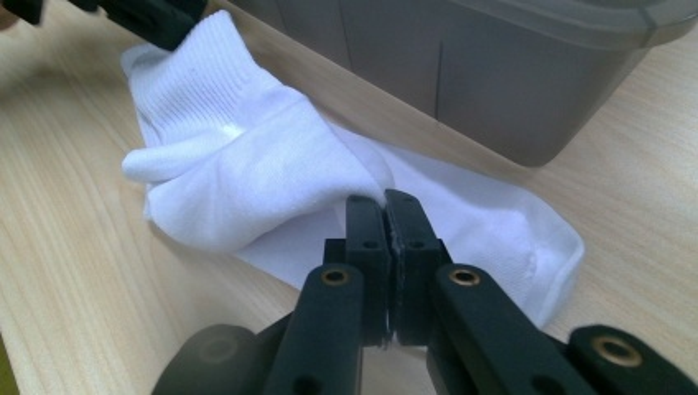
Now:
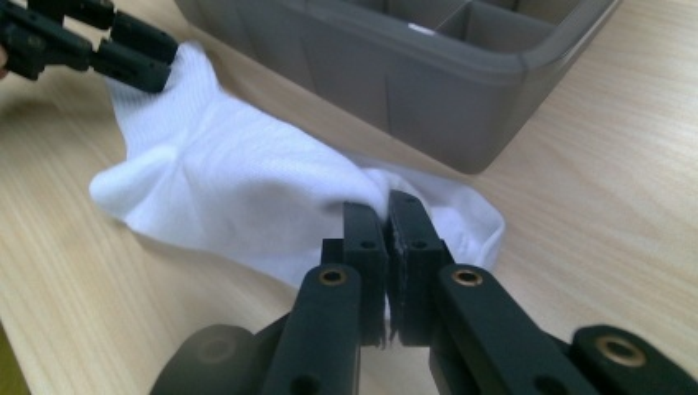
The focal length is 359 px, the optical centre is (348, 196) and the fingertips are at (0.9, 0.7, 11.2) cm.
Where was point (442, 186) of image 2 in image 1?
[483, 185]
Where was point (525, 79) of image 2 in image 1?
[648, 41]
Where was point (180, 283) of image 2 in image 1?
[191, 281]
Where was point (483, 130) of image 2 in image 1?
[561, 112]
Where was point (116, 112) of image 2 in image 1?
[128, 82]
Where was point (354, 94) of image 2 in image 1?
[397, 68]
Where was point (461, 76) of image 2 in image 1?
[550, 40]
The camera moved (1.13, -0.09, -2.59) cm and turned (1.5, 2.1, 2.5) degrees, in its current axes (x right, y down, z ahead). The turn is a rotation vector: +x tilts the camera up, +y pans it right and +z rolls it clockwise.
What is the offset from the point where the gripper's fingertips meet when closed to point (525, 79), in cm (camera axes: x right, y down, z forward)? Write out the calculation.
In image 1: (648, 41)
Lens distortion: small
With the camera's turn undone = (648, 41) rotated by (-1.5, -2.1, -2.5) degrees = (617, 44)
Disparity in x = 617 - 525 = 92 px
Pixels from centre = 617 - 348 = 269 px
Depth = (focal length * move right - pixels from centre * move ahead) / disparity = (359 * 1.13 - 269 * (-2.59)) / 92 = (405.67 - (-696.71)) / 92 = 1102.38 / 92 = 12.0 cm
Right of the camera = (x - centre x) * depth / focal length = (525 - 348) * 12.0 / 359 = 5.9 cm
Down from the camera = (y - centre y) * depth / focal length = (79 - 196) * 12.0 / 359 = -3.9 cm
From the fingertips = (right, down, depth) - fingertips = (5.9, -3.9, 12.0) - (0.9, 0.7, 11.2) = (5.0, -4.6, 0.8) cm
If I closed now, would that point be between the fingertips? no
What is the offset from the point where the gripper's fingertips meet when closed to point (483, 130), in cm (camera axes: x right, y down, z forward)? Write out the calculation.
In image 1: (561, 112)
Lens distortion: small
With the camera's turn undone = (561, 112) rotated by (-1.5, -2.1, -2.5) degrees = (539, 115)
Disparity in x = 539 - 483 = 56 px
Pixels from centre = 539 - 348 = 191 px
Depth = (focal length * move right - pixels from centre * move ahead) / disparity = (359 * 1.13 - 191 * (-2.59)) / 56 = (405.67 - (-494.69)) / 56 = 900.36 / 56 = 16.1 cm
Right of the camera = (x - centre x) * depth / focal length = (483 - 348) * 16.1 / 359 = 6.1 cm
Down from the camera = (y - centre y) * depth / focal length = (130 - 196) * 16.1 / 359 = -3.0 cm
From the fingertips = (right, down, depth) - fingertips = (6.1, -3.0, 16.1) - (0.9, 0.7, 11.2) = (5.2, -3.7, 4.9) cm
If I closed now, would that point be between the fingertips? no
